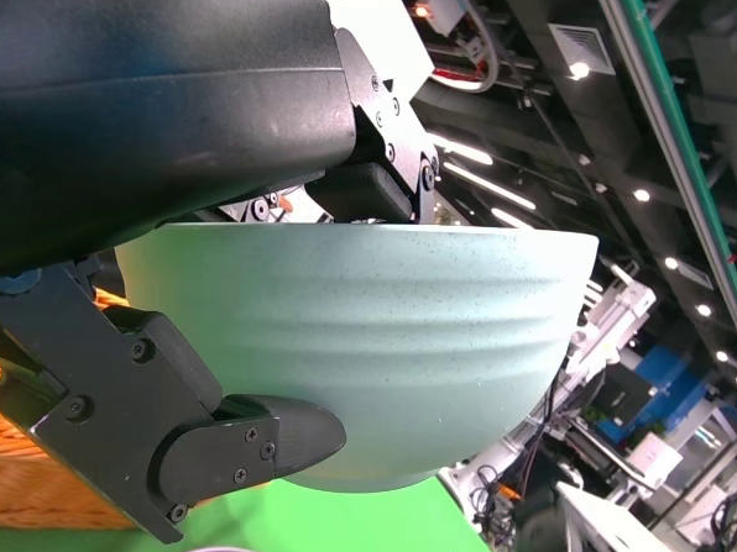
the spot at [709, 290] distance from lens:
17.9 ft
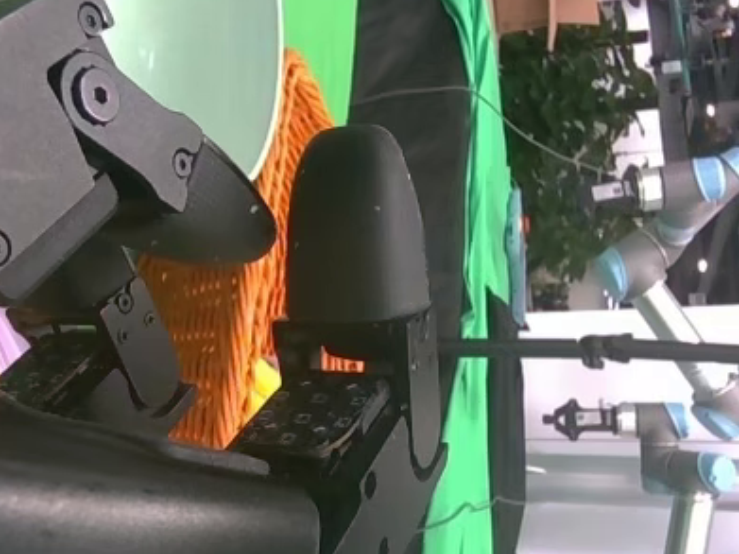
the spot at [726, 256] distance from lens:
16.9 ft
